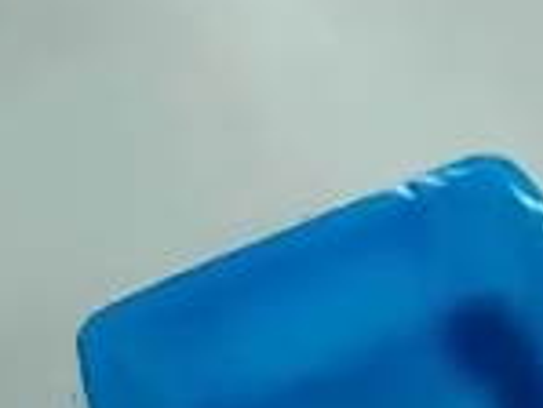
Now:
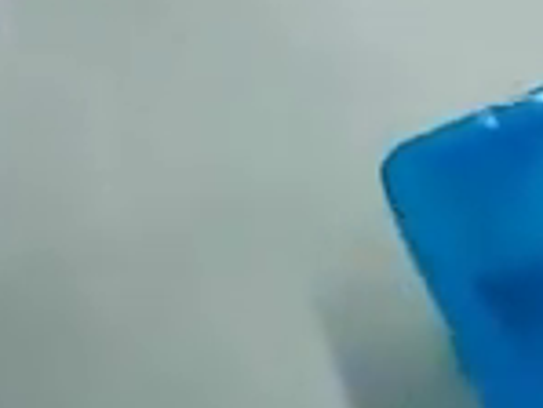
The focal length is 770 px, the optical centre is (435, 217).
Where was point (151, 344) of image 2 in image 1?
out of view
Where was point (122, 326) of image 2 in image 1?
out of view
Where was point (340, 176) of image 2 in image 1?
hidden
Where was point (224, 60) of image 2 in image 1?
[30, 191]
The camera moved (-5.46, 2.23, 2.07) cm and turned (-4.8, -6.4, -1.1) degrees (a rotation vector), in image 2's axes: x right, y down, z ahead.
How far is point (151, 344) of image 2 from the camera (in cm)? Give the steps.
In image 1: out of view, so can't triangulate
Depth by eye ≈ 20.5 cm
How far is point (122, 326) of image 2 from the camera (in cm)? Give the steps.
In image 1: out of view, so can't triangulate
Depth by eye ≈ 21.1 cm
